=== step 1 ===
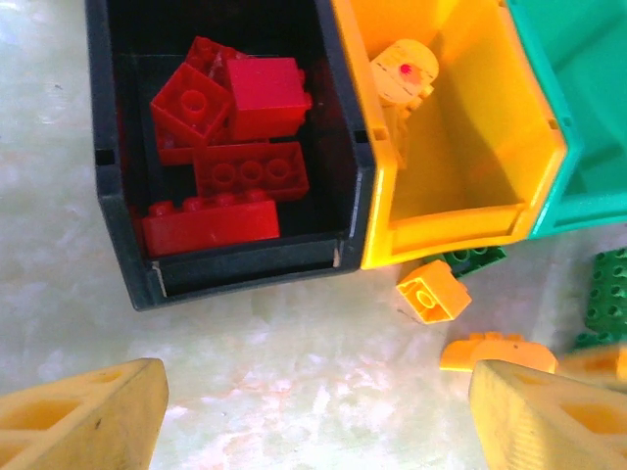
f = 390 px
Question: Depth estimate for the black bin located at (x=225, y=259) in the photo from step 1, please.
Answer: From the lens, the black bin located at (x=225, y=259) in the photo from step 1 is about 0.189 m away.

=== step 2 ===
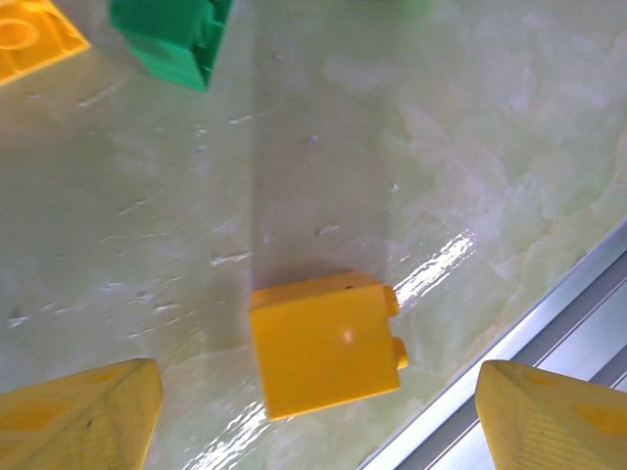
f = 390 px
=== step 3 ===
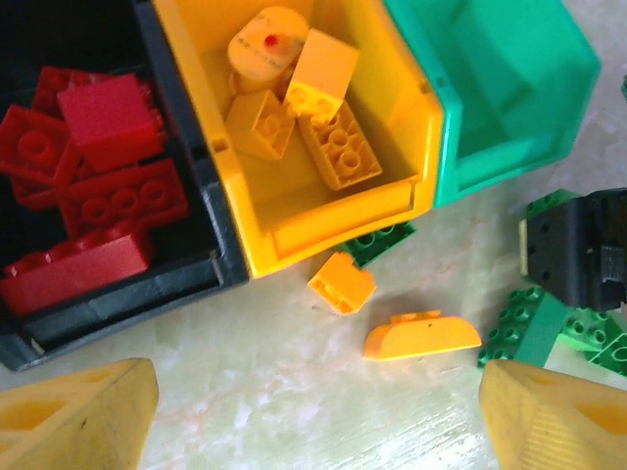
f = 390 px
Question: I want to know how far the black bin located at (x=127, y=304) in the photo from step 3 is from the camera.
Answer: The black bin located at (x=127, y=304) in the photo from step 3 has a depth from the camera of 0.191 m.

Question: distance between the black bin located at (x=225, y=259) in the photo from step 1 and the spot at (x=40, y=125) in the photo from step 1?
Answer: Going straight from the black bin located at (x=225, y=259) in the photo from step 1 to the spot at (x=40, y=125) in the photo from step 1 covers 0.147 m.

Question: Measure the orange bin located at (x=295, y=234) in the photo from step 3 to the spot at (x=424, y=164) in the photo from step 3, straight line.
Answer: From the orange bin located at (x=295, y=234) in the photo from step 3 to the spot at (x=424, y=164) in the photo from step 3 it is 0.084 m.

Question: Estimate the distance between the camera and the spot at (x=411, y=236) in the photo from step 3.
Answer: Seen from the camera, the spot at (x=411, y=236) in the photo from step 3 lies at a depth of 0.270 m.

